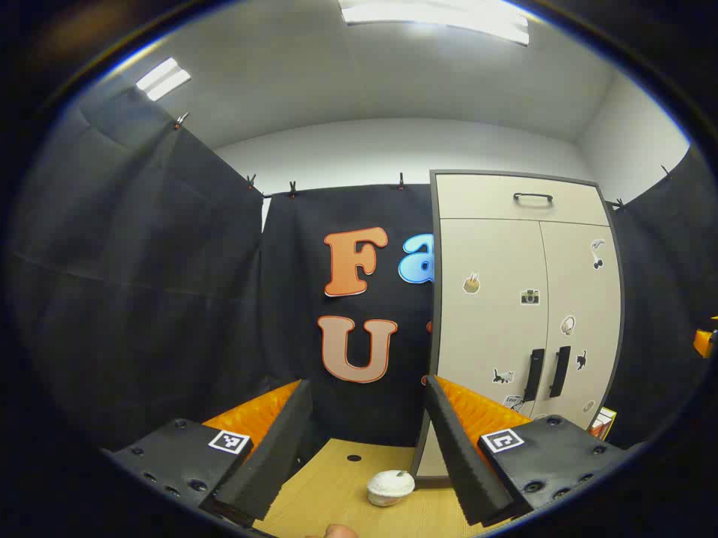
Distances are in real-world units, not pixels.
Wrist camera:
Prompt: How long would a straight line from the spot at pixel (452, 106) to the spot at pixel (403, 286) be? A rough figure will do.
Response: roughly 2.06 m

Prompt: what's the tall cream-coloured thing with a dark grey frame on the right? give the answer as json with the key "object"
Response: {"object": "cabinet"}

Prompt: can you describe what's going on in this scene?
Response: a two-fingered gripper with orange pads is pointing at a room hung with black curtains, with big colourful letters on the back one. a pale piece of furniture covered in small stickers stands on the right, and a rounded white object sits on the light wood-coloured surface below. there are bright lights on the ceiling.

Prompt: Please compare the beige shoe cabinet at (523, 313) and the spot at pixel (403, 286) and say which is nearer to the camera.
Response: the beige shoe cabinet at (523, 313)

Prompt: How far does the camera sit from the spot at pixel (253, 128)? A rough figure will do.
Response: roughly 1.97 m

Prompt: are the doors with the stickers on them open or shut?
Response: the doors are shut.

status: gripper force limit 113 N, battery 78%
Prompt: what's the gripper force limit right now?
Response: 113 N

